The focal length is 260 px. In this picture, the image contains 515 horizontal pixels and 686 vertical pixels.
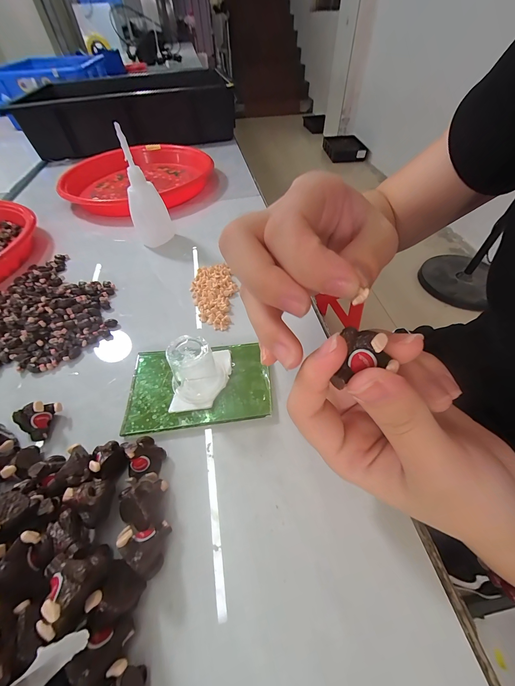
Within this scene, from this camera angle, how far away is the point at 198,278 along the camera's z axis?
0.911 feet

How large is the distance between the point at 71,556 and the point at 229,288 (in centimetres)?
21.6

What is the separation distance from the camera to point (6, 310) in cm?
24.2

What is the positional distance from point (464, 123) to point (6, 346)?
436 millimetres

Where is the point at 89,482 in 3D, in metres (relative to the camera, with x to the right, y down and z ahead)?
(-0.093, 0.077, 0.145)

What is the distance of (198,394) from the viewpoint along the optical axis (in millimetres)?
185

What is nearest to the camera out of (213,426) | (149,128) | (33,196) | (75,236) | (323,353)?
(323,353)

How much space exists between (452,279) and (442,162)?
1367 mm

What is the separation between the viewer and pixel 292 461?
0.534 feet

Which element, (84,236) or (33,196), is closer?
(84,236)

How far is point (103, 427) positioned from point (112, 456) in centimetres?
3.9

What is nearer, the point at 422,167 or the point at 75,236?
the point at 422,167

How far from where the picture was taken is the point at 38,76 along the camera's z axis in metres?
0.64

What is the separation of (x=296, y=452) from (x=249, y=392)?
0.05m

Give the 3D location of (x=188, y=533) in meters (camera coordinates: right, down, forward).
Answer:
(-0.038, 0.104, 0.143)

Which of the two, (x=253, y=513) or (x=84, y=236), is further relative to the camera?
(x=84, y=236)

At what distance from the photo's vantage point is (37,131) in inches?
20.64

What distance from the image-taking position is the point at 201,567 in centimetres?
13.4

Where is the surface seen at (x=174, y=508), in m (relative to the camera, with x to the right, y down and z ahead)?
(-0.047, 0.094, 0.149)

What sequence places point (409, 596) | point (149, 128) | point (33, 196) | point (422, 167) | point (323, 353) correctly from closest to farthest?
point (323, 353)
point (409, 596)
point (422, 167)
point (33, 196)
point (149, 128)

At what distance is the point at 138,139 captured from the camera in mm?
595

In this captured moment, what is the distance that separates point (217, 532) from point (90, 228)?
0.40m

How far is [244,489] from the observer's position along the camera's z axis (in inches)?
6.12
